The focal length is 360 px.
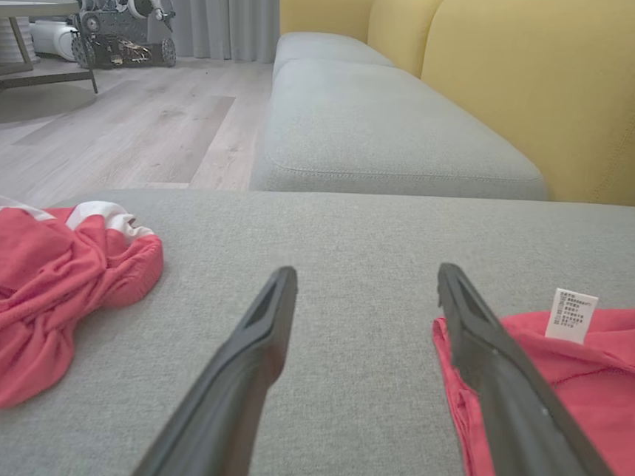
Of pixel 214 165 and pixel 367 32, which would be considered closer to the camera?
pixel 214 165

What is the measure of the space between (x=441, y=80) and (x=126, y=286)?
1.32 metres

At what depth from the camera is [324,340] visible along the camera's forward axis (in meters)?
0.24

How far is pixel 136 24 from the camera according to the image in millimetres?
2871

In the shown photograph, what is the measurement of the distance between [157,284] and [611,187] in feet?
2.41

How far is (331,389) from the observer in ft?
0.70

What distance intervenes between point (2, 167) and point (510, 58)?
163.7 cm

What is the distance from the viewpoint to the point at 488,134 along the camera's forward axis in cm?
75.9

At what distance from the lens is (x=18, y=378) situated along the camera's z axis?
0.691 feet

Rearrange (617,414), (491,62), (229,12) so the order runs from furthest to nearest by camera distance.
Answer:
(229,12) > (491,62) > (617,414)

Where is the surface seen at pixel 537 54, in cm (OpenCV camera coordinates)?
(49.3, -41.6, 74.9)

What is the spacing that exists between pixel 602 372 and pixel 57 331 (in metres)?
0.33

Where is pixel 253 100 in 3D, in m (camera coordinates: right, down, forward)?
(-0.387, -0.850, 2.300)

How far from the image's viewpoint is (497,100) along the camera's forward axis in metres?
0.91

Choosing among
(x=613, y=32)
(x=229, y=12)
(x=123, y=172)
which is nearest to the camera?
(x=613, y=32)

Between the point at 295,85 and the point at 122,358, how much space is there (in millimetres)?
944

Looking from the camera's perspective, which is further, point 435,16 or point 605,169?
point 435,16

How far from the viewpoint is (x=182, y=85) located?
251.3 cm

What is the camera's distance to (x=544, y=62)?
72.7 centimetres

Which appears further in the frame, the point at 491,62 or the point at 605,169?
the point at 491,62

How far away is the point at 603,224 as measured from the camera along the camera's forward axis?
39.4 cm

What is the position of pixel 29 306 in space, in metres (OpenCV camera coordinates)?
(-0.164, 0.039, 0.222)

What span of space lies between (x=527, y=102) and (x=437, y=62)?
0.66 meters
